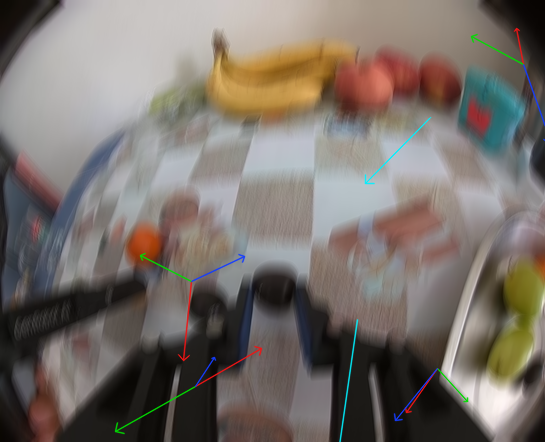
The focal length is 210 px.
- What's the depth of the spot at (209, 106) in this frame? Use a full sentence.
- The spot at (209, 106) appears at a camera distance of 0.314 metres.
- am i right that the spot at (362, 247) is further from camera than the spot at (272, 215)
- no
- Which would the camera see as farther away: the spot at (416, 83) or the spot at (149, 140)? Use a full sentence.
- Given the spot at (416, 83) and the spot at (149, 140), the farther one from the lens is the spot at (149, 140).
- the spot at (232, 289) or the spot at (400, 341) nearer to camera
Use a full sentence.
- Between the spot at (232, 289) and the spot at (400, 341), the one more in the foreground is the spot at (400, 341).
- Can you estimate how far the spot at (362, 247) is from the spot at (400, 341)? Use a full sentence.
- The spot at (400, 341) and the spot at (362, 247) are 0.077 metres apart.
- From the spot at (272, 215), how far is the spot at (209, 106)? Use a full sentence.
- The real-world distance between the spot at (272, 215) and the spot at (209, 106) is approximately 0.288 metres.
